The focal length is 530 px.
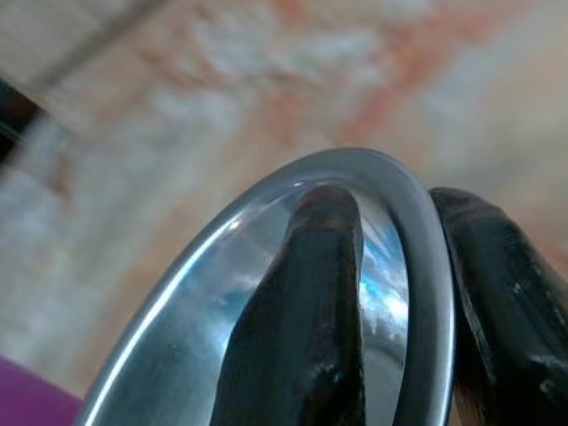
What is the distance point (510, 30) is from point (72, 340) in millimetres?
299

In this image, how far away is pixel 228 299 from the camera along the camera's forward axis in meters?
0.16

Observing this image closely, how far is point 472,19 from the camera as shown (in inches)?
9.85

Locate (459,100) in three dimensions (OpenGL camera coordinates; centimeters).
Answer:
(7.7, 5.0, -22.3)

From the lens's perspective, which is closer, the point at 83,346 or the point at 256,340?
the point at 256,340

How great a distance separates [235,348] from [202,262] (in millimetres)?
100

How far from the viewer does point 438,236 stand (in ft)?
0.26

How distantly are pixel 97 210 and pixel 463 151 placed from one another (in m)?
0.33

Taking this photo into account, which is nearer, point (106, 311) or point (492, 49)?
point (492, 49)

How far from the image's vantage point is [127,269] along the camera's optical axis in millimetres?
343

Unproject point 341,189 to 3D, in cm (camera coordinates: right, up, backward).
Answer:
(1.2, 0.5, -10.8)

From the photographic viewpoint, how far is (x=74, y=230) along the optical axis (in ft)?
1.48

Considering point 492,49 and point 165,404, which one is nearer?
point 165,404

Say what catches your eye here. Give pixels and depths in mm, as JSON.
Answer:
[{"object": "bowl", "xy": [160, 420], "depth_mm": 159}]

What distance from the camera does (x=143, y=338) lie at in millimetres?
166

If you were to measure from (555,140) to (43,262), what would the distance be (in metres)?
0.41

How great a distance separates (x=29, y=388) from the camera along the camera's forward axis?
0.642 ft

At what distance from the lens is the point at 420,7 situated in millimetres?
289
